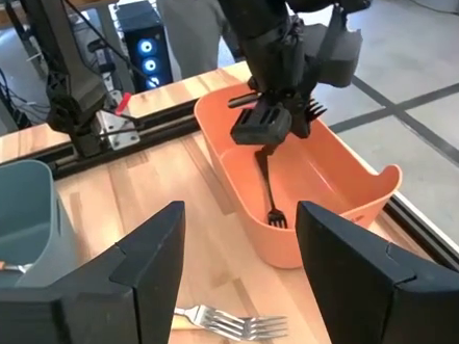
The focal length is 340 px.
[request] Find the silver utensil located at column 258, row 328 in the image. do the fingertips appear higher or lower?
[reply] higher
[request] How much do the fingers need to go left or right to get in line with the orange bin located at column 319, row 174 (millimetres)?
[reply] 149 to the right
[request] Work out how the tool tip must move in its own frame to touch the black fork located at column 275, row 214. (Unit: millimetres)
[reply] 72 to the right / 186 down / 331 forward
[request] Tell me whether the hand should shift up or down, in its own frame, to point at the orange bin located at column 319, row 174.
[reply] down
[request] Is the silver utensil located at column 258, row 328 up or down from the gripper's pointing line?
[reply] down
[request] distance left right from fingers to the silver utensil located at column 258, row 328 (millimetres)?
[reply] 37 to the right
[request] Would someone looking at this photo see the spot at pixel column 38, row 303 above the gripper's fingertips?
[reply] no
